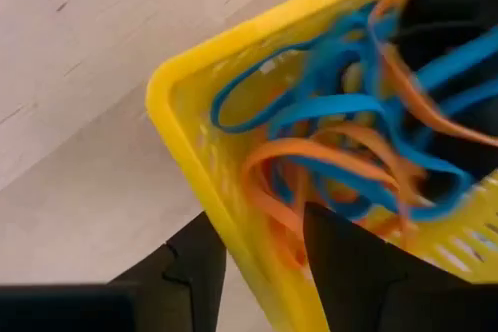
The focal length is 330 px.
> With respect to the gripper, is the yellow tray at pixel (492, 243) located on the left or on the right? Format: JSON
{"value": "right"}
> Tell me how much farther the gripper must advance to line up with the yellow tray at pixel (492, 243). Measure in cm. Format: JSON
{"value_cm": 0.8}
